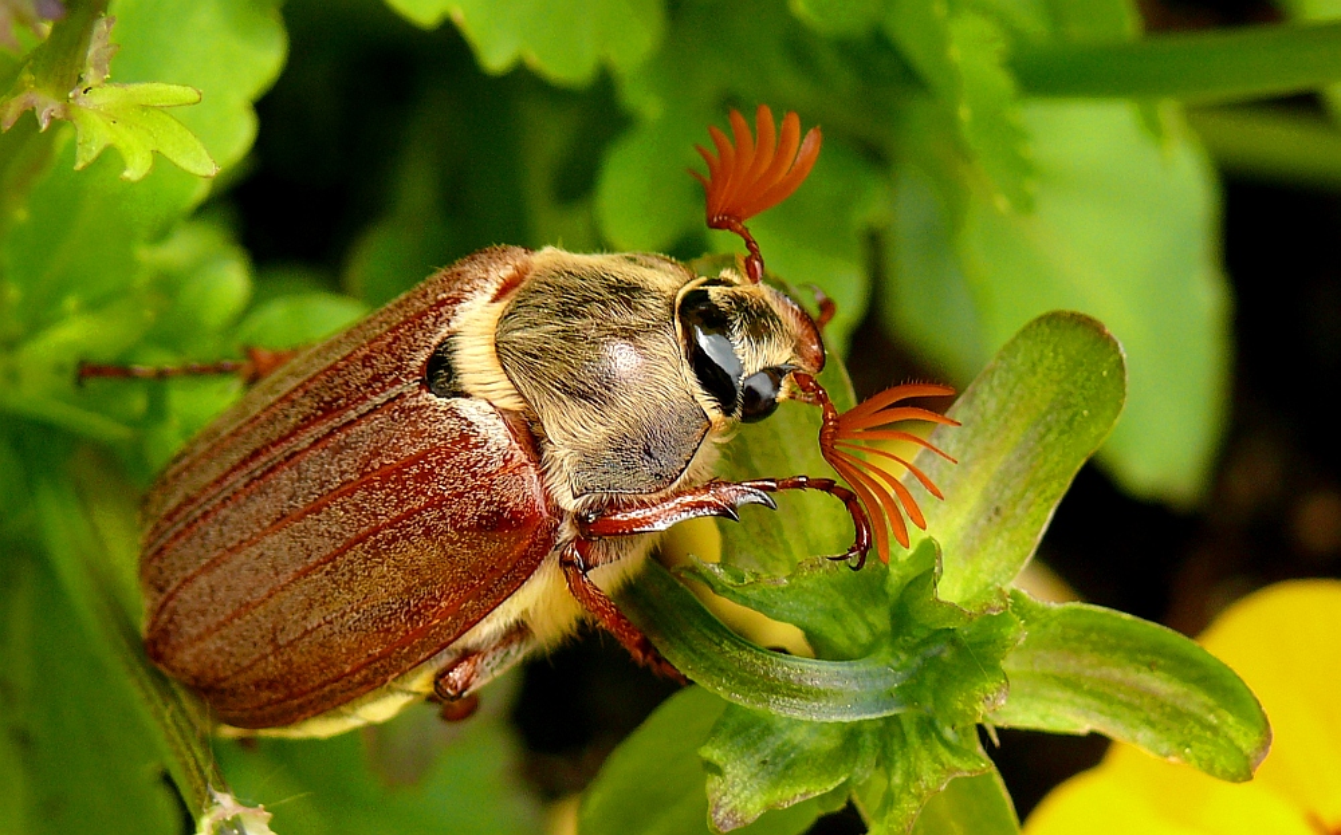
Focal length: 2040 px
What's the camera's distance to the cockchafer beetle at pixel (x=490, y=468)?
0.072 metres.
I want to know how far the surface at (x=105, y=464) is from the camera.
0.083 metres.
Tell me the distance from the viewpoint to the surface at (x=533, y=379).
0.072 metres.
What distance is the surface at (x=1194, y=319) from the camera at?
0.107 metres.
How far off is the surface at (x=172, y=522) from whoever took this picture?
0.075 metres.
How far is the cockchafer beetle at pixel (x=490, y=468) to the surface at (x=105, y=464)?
0.020 metres.
